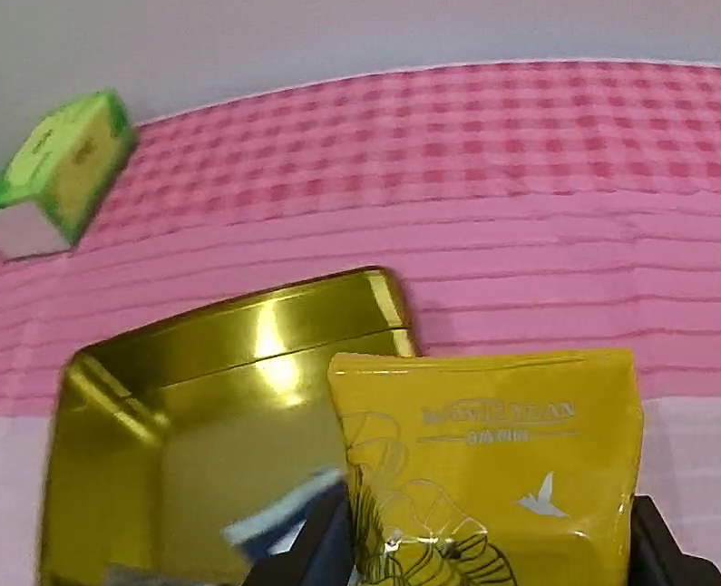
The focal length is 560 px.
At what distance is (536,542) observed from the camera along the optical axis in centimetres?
8.9

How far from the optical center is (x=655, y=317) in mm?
239

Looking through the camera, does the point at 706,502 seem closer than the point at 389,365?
No

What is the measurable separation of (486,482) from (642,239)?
22.4 centimetres

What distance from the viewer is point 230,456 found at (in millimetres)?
251

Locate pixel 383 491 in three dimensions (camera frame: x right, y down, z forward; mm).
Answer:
(4, 38, 103)

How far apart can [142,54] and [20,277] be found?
0.21m

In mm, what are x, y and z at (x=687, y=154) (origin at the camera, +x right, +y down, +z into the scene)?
(202, -95, 303)

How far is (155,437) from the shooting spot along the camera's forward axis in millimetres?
269

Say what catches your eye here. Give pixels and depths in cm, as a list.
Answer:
- green box (60, 168): 38.3 cm
- open gold tin (191, 417): 27.1 cm
- pink checked tablecloth (572, 181): 30.8 cm
- yellow snack packet (491, 553): 9.1 cm

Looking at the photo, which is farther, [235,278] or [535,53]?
[535,53]

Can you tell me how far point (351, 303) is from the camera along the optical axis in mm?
249

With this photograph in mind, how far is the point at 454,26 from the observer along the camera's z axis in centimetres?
40.0

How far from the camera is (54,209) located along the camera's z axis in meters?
0.38

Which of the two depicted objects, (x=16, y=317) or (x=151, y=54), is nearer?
(x=16, y=317)

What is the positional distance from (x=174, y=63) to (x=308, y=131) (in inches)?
6.42

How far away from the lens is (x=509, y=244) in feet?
0.95

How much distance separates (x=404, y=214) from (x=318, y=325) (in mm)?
99
